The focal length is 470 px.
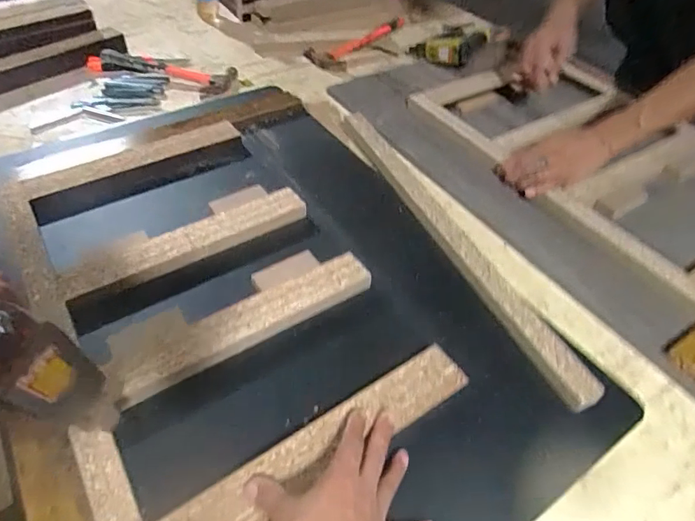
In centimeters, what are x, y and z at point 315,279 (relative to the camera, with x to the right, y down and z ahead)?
(-3.8, 2.2, 56.4)

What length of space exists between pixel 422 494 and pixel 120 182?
0.571 meters

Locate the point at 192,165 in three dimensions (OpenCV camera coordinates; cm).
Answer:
(-23.9, -14.5, 72.3)

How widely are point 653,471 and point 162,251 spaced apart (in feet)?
1.897

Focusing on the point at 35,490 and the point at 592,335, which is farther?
the point at 592,335

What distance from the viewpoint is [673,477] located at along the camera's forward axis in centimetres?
46.8

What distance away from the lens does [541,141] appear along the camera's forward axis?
0.769m

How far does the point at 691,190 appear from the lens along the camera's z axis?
2.494 feet

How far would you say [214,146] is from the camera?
2.415ft

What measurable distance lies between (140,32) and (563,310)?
43.52 inches

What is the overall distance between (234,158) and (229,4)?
615mm

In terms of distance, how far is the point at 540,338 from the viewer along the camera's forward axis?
0.529 meters

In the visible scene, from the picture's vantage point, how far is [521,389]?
1.662 feet

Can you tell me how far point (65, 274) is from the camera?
549 mm

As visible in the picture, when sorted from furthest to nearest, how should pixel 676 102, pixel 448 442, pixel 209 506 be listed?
pixel 676 102
pixel 448 442
pixel 209 506

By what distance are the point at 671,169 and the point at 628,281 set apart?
0.944 ft

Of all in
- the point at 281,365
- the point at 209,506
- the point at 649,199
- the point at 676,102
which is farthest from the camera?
the point at 649,199

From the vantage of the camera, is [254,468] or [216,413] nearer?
[254,468]

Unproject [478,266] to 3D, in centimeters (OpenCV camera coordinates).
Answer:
(16.4, 0.8, 59.6)

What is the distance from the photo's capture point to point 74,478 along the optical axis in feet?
1.340

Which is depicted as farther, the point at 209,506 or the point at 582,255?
the point at 582,255

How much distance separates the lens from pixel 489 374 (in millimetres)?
522

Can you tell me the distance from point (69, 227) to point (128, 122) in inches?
10.84
